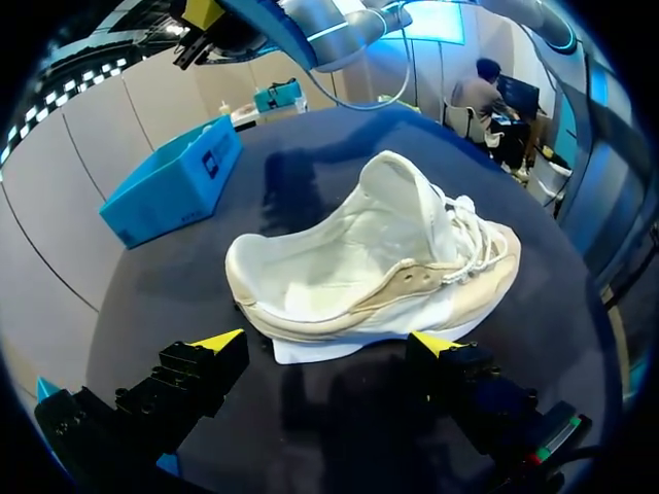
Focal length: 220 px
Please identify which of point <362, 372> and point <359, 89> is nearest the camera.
point <362, 372>
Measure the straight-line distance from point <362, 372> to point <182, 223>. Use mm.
425 millimetres
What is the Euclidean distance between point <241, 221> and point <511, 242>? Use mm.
383 millimetres
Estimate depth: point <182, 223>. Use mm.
379 millimetres
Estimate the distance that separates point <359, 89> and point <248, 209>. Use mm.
2005 millimetres
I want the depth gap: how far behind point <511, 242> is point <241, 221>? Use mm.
196 millimetres
